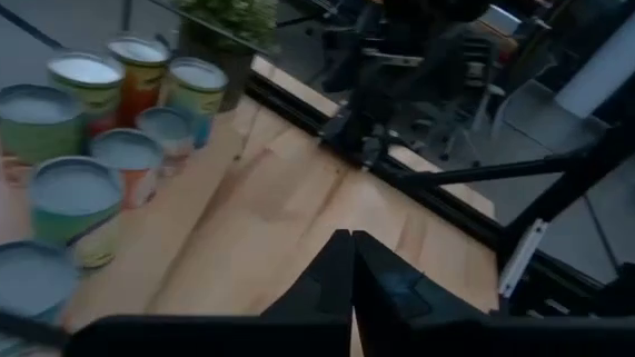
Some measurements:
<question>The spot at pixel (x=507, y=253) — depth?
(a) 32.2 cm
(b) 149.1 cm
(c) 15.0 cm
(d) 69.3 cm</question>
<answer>d</answer>
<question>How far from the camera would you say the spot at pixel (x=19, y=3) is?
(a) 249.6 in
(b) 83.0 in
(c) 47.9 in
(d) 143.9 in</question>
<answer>b</answer>
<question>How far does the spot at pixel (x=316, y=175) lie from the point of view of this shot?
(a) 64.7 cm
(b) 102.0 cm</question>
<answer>a</answer>
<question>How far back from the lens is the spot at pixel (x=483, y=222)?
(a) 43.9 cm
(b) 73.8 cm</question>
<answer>b</answer>
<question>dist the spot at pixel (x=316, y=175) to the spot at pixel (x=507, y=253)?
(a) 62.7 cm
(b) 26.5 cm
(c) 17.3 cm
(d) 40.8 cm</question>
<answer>d</answer>
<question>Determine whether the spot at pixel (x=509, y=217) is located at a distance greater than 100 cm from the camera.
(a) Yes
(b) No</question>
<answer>b</answer>
